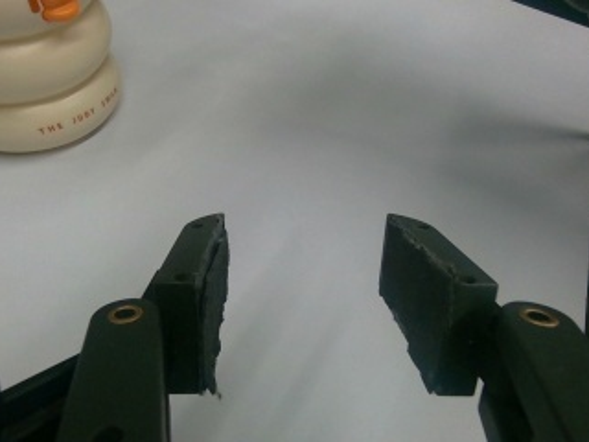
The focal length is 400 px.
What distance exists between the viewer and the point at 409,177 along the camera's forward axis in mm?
265

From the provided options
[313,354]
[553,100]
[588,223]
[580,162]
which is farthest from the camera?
[553,100]

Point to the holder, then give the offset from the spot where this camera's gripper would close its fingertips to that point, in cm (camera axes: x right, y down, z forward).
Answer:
[19,91], offset (-13.7, -7.1, 7.2)

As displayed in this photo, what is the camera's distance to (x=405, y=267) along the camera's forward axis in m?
0.093

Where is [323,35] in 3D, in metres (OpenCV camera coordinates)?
(0.024, -0.161, 0.350)

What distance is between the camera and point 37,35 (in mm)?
178

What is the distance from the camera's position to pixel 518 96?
34.7cm

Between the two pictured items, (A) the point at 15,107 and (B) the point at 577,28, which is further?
(B) the point at 577,28

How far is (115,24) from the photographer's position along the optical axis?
1.008ft

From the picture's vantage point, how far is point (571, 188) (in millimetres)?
288

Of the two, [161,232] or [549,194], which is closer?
[161,232]

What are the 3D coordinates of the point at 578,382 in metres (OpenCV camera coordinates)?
(0.039, 0.022, 0.056)

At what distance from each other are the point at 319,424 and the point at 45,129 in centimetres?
19.9

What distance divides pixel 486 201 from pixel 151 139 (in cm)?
21.7

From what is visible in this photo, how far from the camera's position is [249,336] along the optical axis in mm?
183

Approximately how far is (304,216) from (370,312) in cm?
6.4

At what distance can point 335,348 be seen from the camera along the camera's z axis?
7.36 inches

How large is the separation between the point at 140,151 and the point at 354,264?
0.141m
